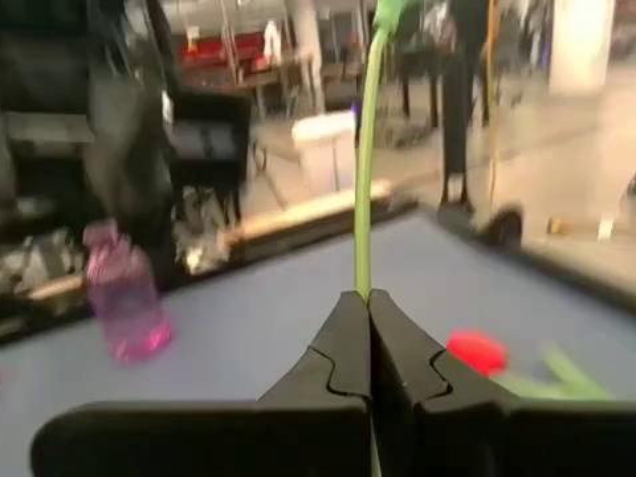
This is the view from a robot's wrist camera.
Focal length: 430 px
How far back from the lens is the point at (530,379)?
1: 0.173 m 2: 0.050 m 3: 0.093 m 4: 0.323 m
4
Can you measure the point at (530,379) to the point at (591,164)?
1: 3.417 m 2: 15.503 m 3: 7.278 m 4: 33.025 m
1
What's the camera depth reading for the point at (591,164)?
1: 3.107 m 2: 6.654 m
1
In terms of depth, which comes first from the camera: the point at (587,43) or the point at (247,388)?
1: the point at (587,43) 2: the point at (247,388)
2
